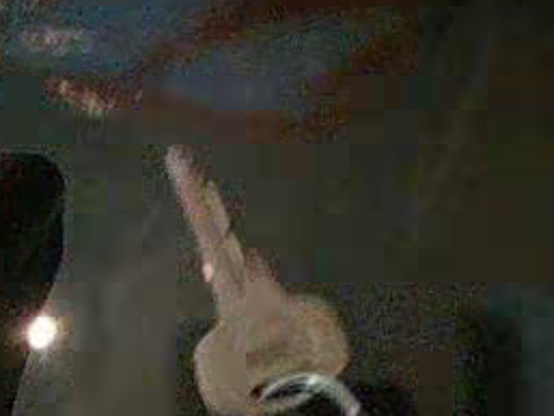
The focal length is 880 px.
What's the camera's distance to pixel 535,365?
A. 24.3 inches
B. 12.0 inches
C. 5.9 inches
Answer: C.
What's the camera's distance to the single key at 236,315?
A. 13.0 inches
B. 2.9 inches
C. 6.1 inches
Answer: C.
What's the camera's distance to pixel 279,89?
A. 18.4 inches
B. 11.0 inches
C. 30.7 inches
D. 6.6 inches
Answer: D.
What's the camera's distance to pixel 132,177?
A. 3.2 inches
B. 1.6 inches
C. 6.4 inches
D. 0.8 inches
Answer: C.
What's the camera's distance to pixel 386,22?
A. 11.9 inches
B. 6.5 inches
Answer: B.
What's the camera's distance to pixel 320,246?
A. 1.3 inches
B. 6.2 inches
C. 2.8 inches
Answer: B.
